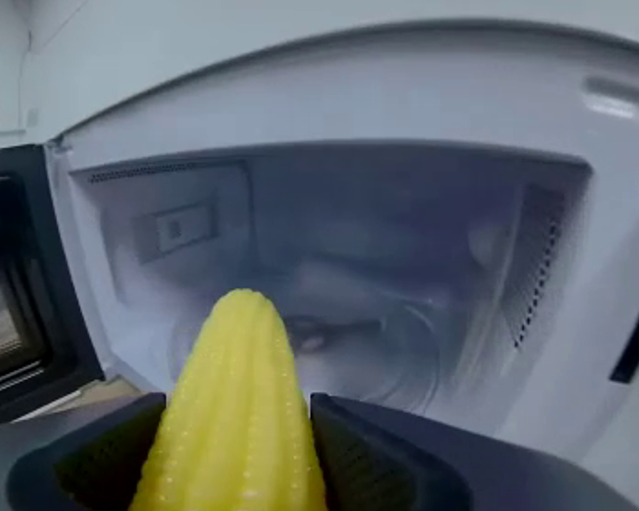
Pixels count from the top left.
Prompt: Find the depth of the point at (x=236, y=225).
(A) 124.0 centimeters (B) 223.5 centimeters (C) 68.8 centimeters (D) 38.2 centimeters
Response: D

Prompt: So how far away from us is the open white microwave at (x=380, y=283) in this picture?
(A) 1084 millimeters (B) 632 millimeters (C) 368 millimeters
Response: C

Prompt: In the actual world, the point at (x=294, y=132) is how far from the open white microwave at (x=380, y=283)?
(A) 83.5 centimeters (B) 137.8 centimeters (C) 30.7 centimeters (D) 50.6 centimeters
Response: C

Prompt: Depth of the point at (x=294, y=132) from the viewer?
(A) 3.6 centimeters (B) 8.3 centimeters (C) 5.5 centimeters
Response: B

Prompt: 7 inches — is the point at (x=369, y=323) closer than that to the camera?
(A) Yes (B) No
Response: B

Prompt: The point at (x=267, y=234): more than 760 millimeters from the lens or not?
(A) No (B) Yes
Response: A

